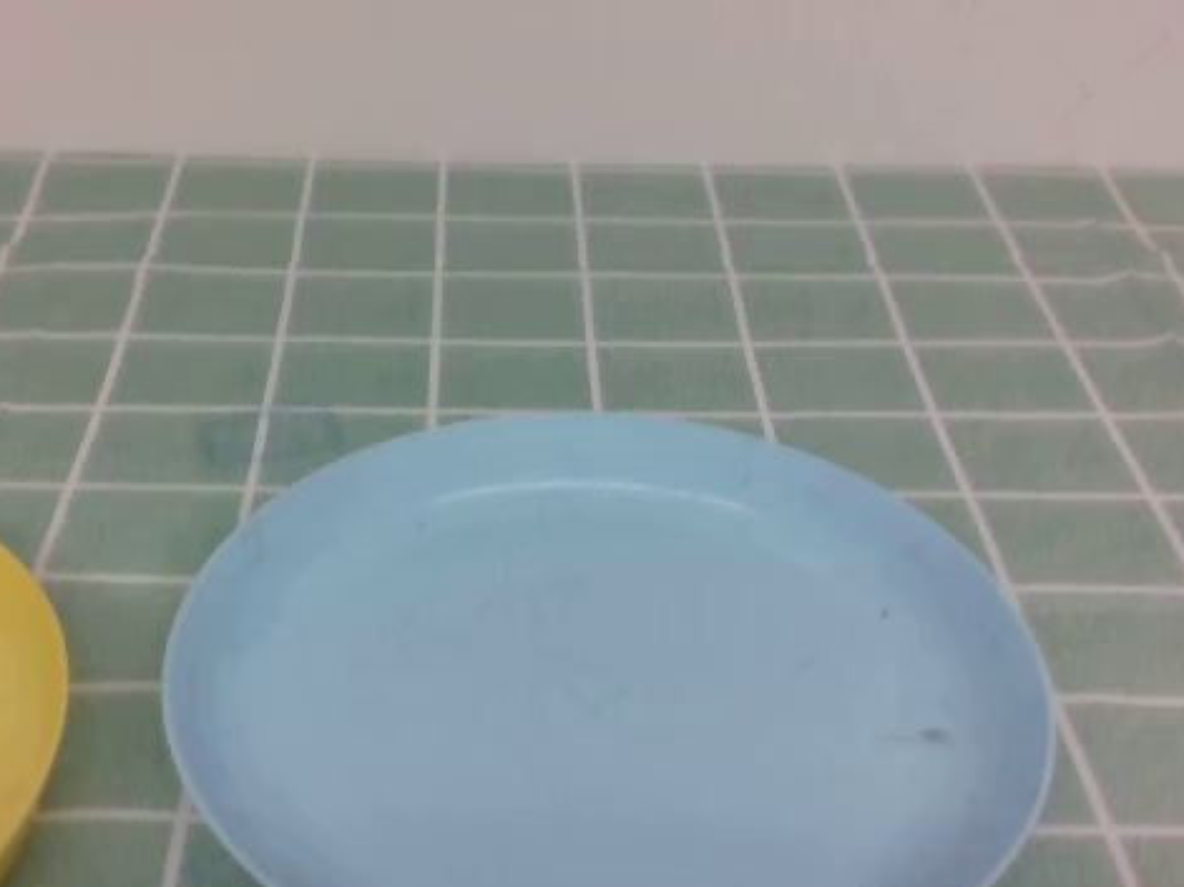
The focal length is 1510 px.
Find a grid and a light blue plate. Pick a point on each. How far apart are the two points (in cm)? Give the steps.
Grid: at (79, 350), depth ≈ 45.0 cm
Light blue plate: at (614, 714), depth ≈ 34.1 cm
Gap across the image ≈ 17.8 cm
Depth gap = 45.0 - 34.1 = 10.9 cm
Distance = sqrt(gap across the image^2 + depth gap^2) = sqrt(17.8^2 + 10.9^2) = 20.9 cm
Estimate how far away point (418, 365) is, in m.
0.445
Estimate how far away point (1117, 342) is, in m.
0.457
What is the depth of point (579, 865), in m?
0.309
